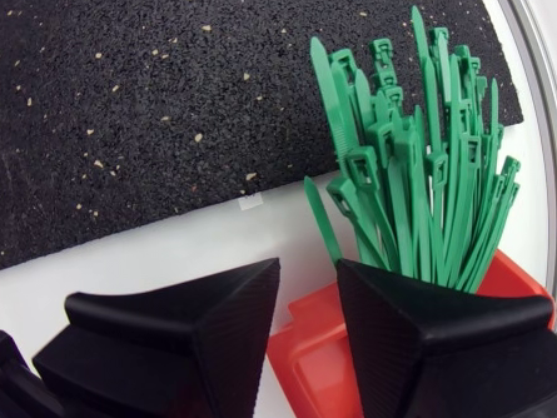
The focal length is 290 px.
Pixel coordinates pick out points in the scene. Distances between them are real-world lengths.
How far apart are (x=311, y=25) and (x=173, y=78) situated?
97mm

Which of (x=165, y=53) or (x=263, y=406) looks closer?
(x=165, y=53)

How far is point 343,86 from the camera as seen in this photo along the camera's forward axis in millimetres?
82

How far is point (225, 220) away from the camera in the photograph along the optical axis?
17.6 centimetres

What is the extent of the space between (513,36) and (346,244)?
378 millimetres

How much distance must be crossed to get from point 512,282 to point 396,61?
172 mm

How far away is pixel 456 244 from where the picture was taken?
0.386ft

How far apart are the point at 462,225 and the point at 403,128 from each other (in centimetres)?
6.3

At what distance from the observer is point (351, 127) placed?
0.087 meters

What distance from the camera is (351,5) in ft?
0.548

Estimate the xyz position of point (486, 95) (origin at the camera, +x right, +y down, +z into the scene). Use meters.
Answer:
(0.197, -0.107, 0.203)

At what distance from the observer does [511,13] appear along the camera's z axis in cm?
22.0

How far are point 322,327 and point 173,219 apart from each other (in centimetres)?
10.7

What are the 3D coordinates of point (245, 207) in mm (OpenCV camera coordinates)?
(-20, -1, 178)

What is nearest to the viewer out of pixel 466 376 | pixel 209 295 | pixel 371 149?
pixel 466 376

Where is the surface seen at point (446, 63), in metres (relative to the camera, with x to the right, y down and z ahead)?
(0.066, -0.058, 0.088)

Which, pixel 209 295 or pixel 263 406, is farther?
pixel 263 406

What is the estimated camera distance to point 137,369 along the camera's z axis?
36 millimetres

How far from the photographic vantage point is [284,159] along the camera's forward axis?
6.59 inches

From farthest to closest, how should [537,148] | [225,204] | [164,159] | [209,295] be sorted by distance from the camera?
[537,148], [225,204], [164,159], [209,295]

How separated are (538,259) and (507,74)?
26.3 centimetres

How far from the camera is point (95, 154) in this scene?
0.142 meters

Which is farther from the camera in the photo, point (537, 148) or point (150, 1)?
point (537, 148)
